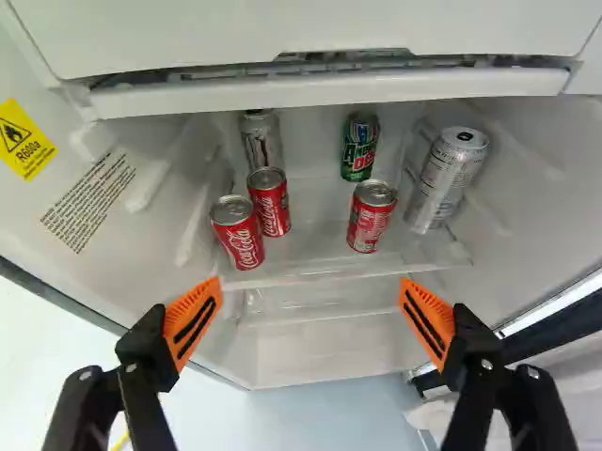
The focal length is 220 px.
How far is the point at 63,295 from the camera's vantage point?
14.5 centimetres

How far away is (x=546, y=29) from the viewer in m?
0.128

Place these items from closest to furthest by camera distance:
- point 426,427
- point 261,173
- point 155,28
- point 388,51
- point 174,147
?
point 155,28 < point 388,51 < point 174,147 < point 261,173 < point 426,427

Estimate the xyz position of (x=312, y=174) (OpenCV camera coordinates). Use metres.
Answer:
(0.004, -0.137, 0.499)

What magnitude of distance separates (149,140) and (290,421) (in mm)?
626

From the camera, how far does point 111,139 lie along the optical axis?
0.171 meters

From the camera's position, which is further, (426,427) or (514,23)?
(426,427)

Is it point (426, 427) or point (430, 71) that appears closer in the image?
point (430, 71)

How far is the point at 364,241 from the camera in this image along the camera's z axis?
13.08 inches

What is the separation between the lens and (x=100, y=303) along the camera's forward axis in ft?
0.524

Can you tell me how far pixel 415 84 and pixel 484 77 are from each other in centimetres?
5.0

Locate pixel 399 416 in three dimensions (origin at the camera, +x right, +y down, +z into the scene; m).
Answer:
(0.210, 0.433, 0.529)

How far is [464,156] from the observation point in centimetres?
26.8

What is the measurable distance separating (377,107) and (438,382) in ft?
1.940

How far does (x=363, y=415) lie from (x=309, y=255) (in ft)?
1.326

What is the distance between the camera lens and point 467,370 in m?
0.103

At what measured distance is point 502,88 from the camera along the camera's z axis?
160 millimetres

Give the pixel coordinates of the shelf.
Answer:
(310, 263)
